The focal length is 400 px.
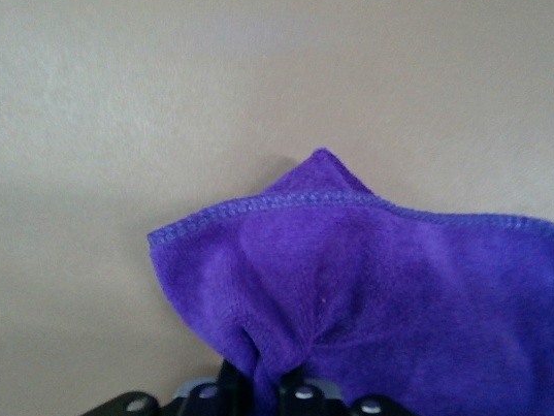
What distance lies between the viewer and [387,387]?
150mm

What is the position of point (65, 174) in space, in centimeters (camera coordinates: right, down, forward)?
(-8.6, -1.3, 16.6)

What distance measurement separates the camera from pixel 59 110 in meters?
0.166

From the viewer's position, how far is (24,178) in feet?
0.544

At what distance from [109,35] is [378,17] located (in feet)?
0.362

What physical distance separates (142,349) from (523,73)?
0.650 ft

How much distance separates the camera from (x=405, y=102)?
16.6 cm

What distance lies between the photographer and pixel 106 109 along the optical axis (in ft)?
0.544

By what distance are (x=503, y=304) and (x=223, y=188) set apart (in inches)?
4.81

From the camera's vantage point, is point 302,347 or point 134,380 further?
point 134,380

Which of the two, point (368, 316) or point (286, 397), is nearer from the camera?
point (286, 397)

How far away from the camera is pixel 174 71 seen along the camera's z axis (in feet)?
0.544

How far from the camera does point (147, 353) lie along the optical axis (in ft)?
0.543

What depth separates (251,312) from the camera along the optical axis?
0.128 m

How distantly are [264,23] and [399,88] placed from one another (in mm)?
62

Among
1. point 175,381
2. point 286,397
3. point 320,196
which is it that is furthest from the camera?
point 175,381

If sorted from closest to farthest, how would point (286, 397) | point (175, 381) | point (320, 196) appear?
point (286, 397) → point (320, 196) → point (175, 381)

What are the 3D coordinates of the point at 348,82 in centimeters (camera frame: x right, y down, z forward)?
(3.0, -5.2, 16.6)

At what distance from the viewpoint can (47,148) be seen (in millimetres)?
166

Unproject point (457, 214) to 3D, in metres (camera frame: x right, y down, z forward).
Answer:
(0.074, 0.003, 0.160)

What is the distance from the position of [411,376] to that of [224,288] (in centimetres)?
8.2

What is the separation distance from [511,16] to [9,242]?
0.229 meters
